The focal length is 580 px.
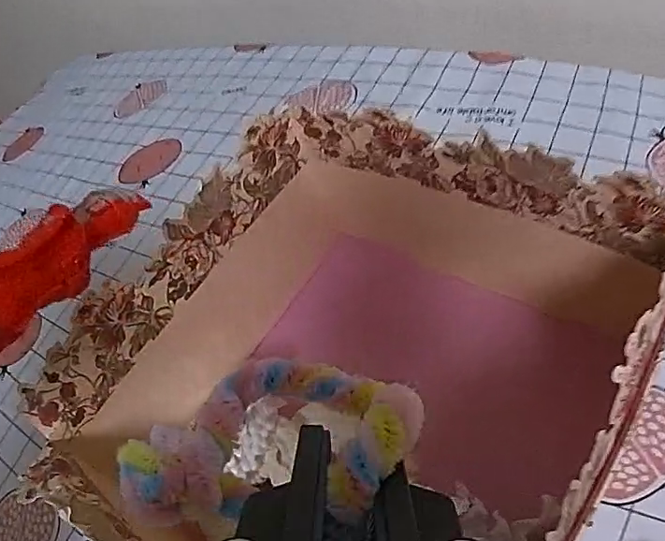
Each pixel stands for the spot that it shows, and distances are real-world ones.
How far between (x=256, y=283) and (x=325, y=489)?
0.255m

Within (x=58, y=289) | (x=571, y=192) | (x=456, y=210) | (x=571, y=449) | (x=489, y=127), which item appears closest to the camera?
(x=58, y=289)

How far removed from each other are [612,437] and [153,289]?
221 mm

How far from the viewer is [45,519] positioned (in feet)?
1.082

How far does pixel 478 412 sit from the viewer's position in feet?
0.957

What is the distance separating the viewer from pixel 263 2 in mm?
622

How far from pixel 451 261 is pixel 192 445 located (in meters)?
0.242

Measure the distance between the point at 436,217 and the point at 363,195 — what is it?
2.00 inches

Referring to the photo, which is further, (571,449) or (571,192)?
(571,449)

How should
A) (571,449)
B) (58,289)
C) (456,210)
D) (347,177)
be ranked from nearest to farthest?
1. (58,289)
2. (571,449)
3. (456,210)
4. (347,177)

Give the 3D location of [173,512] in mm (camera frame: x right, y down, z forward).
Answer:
(-36, 54, 117)

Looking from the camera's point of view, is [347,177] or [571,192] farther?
[347,177]

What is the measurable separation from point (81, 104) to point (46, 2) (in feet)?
1.138

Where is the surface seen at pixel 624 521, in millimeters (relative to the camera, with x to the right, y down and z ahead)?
(141, 120, 233)

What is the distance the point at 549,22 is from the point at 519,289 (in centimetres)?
29.2

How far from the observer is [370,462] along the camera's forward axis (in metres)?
0.100

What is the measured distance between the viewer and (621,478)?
247 millimetres

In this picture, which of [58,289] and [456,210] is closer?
[58,289]

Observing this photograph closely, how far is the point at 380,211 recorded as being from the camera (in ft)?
1.144

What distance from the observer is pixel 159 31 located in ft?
2.499

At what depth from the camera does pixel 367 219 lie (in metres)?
0.365

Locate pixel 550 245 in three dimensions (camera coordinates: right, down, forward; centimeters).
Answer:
(10.8, -1.3, 27.2)

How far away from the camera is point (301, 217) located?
358 mm
